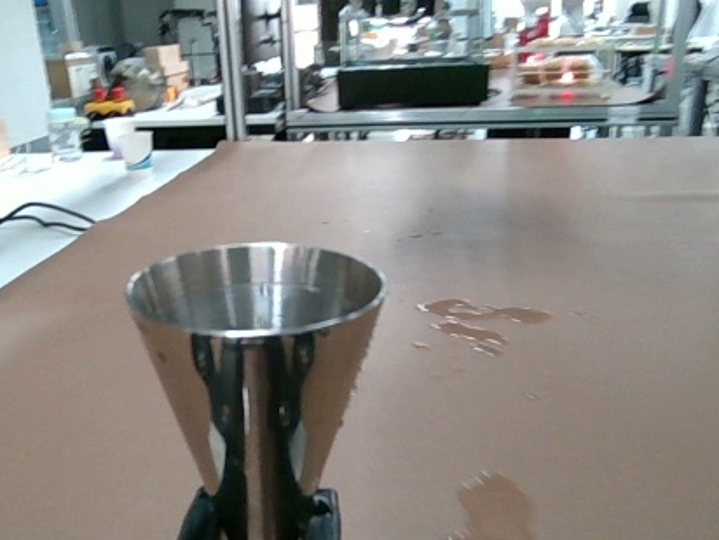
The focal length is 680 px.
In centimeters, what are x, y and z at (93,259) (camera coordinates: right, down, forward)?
(-33.5, -1.3, 82.9)

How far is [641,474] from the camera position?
422 mm

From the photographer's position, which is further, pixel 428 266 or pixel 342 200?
pixel 342 200

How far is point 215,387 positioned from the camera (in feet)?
0.348

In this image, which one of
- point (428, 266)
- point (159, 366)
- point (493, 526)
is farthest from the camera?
point (428, 266)

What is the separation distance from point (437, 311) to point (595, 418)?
21.2 cm

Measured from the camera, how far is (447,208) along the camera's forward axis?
3.335ft

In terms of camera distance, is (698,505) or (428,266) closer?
(698,505)

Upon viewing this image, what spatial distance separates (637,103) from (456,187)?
121.5 centimetres

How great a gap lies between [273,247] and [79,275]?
0.709 metres

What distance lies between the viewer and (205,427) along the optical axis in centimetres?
11.2

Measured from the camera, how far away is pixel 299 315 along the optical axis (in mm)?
139

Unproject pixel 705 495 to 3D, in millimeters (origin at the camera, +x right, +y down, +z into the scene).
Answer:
(201, 131, 402)

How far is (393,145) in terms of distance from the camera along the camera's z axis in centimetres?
152.9

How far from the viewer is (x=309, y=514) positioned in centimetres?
13.7

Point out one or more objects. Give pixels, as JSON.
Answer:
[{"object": "metal jigger", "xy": [253, 324]}]

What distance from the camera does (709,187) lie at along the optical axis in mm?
1097

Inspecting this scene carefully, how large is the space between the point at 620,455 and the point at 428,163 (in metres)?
0.965
